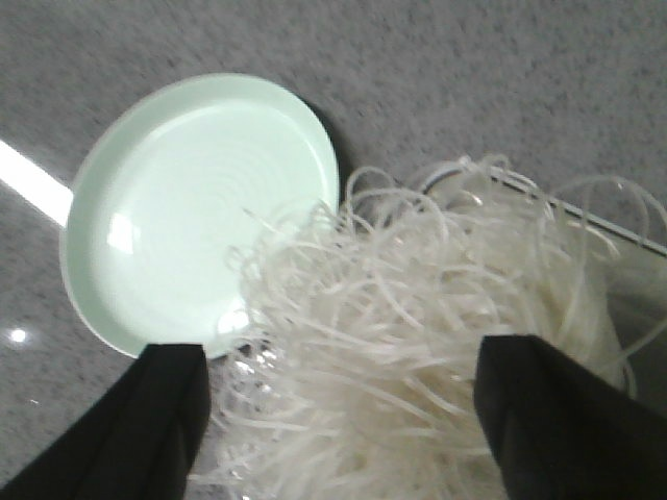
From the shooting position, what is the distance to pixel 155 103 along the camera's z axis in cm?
34.1

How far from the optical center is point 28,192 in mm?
360

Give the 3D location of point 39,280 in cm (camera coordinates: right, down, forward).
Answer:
(-19.3, 2.8, 34.3)

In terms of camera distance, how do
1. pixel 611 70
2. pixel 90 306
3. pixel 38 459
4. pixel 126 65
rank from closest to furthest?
pixel 38 459, pixel 611 70, pixel 90 306, pixel 126 65

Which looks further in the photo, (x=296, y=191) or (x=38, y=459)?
(x=296, y=191)

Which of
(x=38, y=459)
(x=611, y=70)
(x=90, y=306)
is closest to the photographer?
(x=38, y=459)

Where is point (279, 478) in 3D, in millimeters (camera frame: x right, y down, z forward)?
(-18, 86, 184)

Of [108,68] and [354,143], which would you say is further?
[108,68]

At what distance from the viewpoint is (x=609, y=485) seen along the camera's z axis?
0.07 metres

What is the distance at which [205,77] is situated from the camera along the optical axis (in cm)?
33.4

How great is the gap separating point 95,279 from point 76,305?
2.1 centimetres

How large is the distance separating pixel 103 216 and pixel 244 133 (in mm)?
107

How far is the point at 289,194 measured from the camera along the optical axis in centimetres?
30.2

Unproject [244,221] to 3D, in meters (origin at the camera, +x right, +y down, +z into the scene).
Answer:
(-0.052, -0.010, 0.310)

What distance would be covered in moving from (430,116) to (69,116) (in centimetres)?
25.3

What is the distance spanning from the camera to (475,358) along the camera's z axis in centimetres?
16.9

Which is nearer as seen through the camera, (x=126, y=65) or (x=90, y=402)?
(x=90, y=402)

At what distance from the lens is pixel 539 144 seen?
27.7 centimetres

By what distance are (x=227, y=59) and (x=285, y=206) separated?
4.56 inches

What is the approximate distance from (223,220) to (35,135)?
16.7 cm

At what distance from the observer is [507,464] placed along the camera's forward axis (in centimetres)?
8.9

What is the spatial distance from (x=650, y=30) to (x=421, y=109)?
0.425ft

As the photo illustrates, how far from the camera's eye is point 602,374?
18.0 cm
